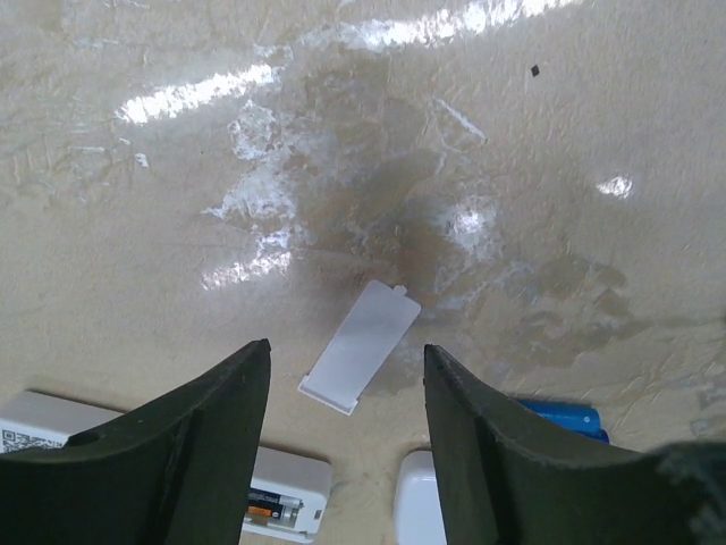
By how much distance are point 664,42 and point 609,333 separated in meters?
0.106

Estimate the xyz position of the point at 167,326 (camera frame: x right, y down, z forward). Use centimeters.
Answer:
(-8.6, 2.1, 18.6)

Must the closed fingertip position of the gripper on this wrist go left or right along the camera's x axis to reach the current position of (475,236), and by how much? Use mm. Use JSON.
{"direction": "right", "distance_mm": 48}

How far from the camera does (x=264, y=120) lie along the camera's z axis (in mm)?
152

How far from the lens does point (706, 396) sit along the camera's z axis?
0.190m

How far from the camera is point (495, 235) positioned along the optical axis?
0.541 ft

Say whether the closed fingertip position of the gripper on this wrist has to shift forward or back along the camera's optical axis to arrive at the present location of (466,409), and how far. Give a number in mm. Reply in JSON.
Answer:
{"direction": "back", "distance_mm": 61}

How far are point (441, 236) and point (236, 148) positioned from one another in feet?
0.265

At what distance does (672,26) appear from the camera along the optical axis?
136 millimetres

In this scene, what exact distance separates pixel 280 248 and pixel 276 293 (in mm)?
20

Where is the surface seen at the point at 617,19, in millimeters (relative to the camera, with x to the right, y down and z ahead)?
(77, -80, 136)

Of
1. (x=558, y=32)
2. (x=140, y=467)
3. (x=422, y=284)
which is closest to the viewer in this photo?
(x=140, y=467)

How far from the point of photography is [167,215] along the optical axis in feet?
0.547

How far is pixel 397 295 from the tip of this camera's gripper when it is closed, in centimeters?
3.8

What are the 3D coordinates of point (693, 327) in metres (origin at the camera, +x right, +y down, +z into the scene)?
(0.131, 0.021, 0.177)

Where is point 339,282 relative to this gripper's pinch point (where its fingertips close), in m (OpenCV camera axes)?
(-0.004, -0.022, 0.027)

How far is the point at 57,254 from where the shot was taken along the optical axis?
175 millimetres

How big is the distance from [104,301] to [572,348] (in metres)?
0.196

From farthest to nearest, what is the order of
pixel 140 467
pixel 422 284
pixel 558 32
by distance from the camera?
pixel 422 284
pixel 558 32
pixel 140 467

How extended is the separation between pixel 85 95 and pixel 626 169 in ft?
0.622

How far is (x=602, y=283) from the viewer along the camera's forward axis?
171mm

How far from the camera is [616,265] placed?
0.168 metres

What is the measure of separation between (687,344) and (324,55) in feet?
0.593

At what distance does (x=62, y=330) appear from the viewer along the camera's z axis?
18.9 cm

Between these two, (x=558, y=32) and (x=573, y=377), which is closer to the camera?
(x=558, y=32)

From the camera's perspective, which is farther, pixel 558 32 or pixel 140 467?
pixel 558 32

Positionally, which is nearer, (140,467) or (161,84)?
(140,467)
